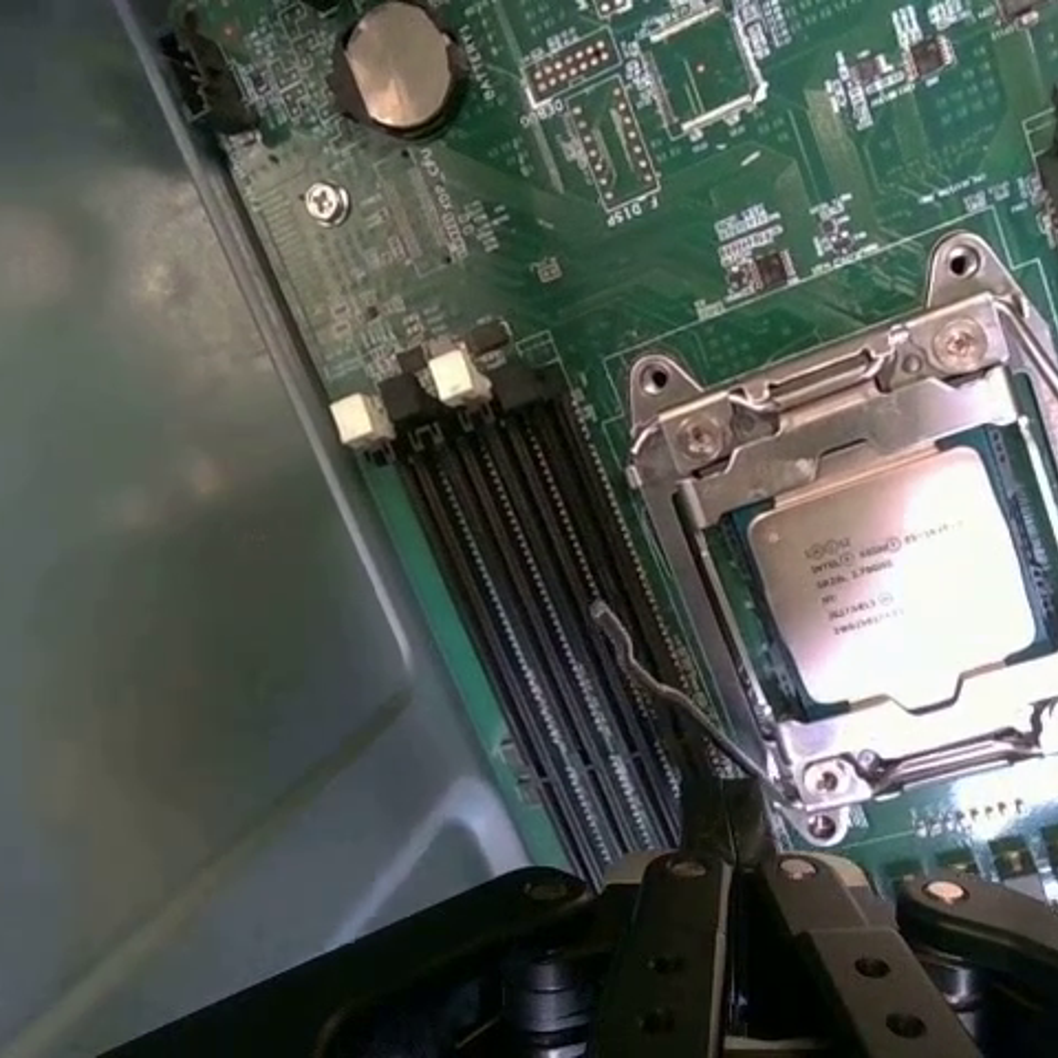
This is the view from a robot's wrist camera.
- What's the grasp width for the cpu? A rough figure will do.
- 4 centimetres
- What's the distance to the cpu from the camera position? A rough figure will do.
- 15 centimetres
